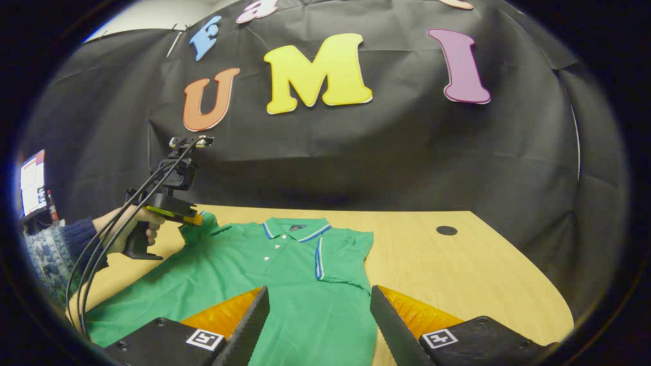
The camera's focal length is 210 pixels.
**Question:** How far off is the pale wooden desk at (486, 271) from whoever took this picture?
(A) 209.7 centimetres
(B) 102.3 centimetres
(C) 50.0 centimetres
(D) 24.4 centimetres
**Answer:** (D) 24.4 centimetres

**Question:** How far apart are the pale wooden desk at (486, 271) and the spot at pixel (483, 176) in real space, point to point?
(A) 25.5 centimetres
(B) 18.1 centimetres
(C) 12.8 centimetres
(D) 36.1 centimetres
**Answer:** (D) 36.1 centimetres

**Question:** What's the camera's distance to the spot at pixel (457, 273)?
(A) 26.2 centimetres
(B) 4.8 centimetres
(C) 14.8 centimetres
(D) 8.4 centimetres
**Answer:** (A) 26.2 centimetres

